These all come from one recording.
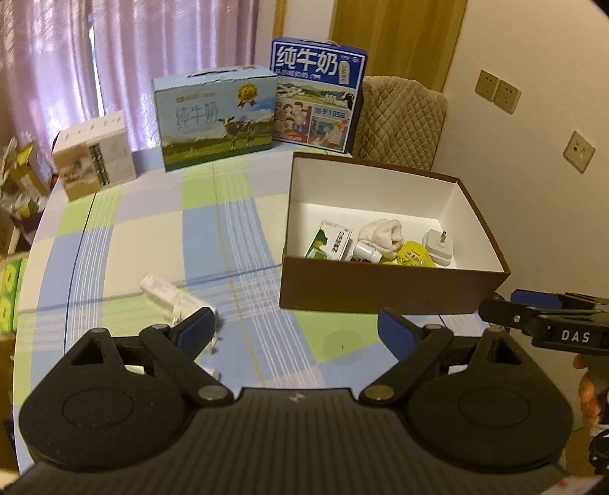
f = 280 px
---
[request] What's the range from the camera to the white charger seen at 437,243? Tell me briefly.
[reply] Approximately 19.3 inches.
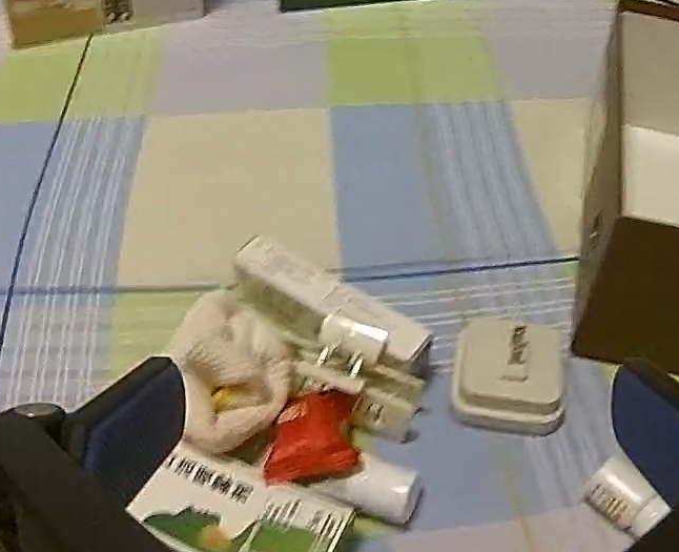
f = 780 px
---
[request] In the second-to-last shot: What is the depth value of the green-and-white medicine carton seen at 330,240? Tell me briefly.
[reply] About 18.4 inches.
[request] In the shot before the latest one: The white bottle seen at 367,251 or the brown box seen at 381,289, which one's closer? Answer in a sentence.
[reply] The brown box is the nearer one.
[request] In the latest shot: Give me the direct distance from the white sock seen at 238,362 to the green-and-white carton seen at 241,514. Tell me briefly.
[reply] roughly 2.9 inches
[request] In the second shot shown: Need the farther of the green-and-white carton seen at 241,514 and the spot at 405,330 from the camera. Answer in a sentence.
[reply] The farther one is the spot at 405,330.
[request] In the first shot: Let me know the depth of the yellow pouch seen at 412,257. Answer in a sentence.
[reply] The camera is 18.6 inches from the yellow pouch seen at 412,257.
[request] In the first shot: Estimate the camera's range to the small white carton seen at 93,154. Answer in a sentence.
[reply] That's 18.3 inches.
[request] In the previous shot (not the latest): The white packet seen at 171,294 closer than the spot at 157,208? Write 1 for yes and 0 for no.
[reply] 1
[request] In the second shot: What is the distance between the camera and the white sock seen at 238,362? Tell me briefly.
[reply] 15.1 inches.
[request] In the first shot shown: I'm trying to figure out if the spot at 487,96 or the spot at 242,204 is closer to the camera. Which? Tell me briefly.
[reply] The spot at 242,204, it seems.
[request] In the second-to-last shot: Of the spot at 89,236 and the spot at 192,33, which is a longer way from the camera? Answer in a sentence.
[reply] I'd go with the spot at 192,33.
